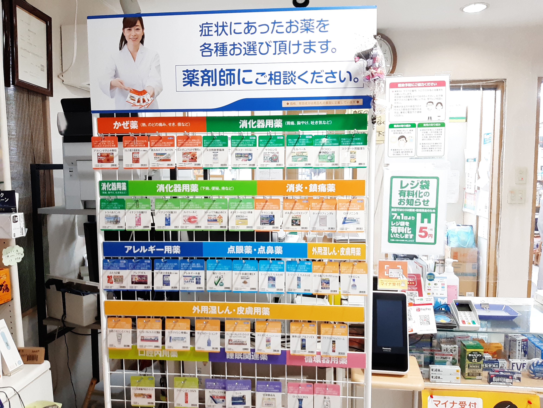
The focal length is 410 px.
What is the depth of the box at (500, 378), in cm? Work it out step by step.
Endpoints: (487, 377), (512, 379)
Real size: about 9.1 cm
Apparent size = sqrt((512 - 487)^2 + (379 - 377)^2) = 25 px
Distance = focal length * real size / apparent size = 410 * 9.1 / 25 = 149.2 cm
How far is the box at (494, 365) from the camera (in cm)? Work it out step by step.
Endpoints: (482, 365), (506, 363)
Real size: about 9.3 cm
Apparent size = sqrt((506 - 482)^2 + (365 - 363)^2) = 24 px
Distance = focal length * real size / apparent size = 410 * 9.3 / 24 = 158.9 cm
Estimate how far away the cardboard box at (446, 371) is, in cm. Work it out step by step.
Endpoints: (429, 369), (460, 371)
Real size: about 11.3 cm
Apparent size = sqrt((460 - 429)^2 + (371 - 369)^2) = 31 px
Distance = focal length * real size / apparent size = 410 * 11.3 / 31 = 149.5 cm
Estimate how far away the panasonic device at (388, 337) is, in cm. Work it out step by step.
Endpoints: (391, 291), (390, 373)
Real size: about 28.9 cm
Apparent size = sqrt((391 - 390)^2 + (373 - 291)^2) = 82 px
Distance = focal length * real size / apparent size = 410 * 28.9 / 82 = 144.5 cm
